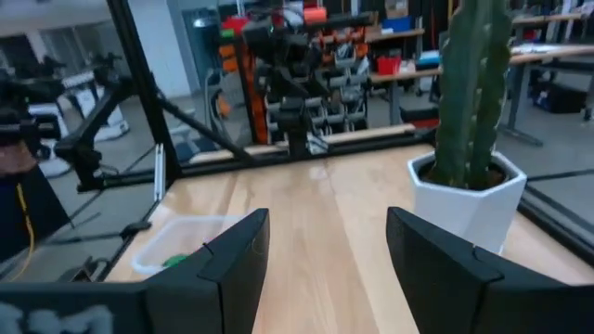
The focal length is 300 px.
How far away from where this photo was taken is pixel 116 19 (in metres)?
0.660

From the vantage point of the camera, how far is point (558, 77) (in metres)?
3.413

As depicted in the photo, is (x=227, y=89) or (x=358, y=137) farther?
(x=227, y=89)

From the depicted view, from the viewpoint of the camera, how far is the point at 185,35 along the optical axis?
4.773 metres

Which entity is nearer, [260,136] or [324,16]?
[324,16]

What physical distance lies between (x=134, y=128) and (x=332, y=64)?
397.1 centimetres

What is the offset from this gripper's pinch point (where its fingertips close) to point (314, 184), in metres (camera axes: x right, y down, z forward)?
(0.027, 0.019, 0.596)

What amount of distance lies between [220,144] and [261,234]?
0.764 m

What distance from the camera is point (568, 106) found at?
3.159 m

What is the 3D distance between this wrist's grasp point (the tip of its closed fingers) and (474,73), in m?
0.310

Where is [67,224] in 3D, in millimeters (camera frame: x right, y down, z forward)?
(-1838, 451, 2369)

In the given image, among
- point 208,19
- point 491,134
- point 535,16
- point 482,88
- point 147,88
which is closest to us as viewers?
point 482,88

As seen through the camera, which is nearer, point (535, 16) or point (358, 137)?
point (358, 137)

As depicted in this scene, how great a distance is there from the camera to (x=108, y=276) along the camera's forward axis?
0.499m

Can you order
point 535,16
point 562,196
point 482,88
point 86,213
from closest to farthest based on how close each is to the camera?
1. point 482,88
2. point 562,196
3. point 86,213
4. point 535,16

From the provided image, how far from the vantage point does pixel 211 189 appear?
749 millimetres

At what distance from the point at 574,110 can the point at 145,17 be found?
5729 millimetres

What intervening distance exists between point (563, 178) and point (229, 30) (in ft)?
9.124

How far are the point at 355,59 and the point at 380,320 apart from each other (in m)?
2.121

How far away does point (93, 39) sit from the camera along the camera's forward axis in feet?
14.003

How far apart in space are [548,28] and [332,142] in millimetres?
3598

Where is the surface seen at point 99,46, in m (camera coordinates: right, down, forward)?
(-2.883, -1.768, 4.327)

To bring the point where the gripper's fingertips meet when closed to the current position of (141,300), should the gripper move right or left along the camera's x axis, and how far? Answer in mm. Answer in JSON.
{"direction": "left", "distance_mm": 29}

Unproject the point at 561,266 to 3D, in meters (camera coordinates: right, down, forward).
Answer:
(0.350, 0.131, 0.395)

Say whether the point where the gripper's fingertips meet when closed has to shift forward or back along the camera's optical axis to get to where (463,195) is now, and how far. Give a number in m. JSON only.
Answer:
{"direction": "forward", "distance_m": 0.236}

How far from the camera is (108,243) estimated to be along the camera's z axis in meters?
2.057

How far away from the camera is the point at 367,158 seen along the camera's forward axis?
0.799m
